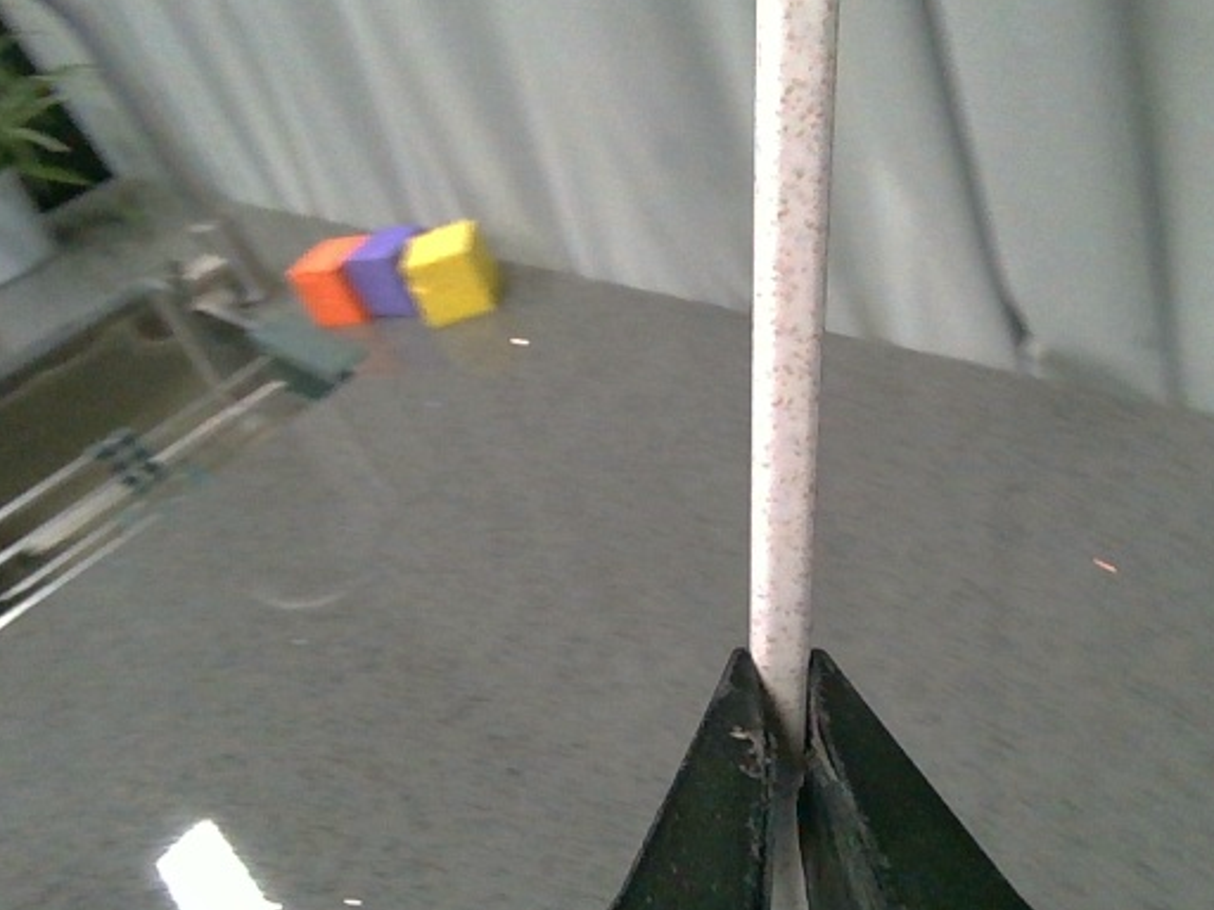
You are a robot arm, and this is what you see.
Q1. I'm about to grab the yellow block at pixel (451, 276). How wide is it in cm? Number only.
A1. 7.3

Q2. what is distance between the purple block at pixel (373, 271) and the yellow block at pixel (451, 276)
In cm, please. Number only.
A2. 7.5

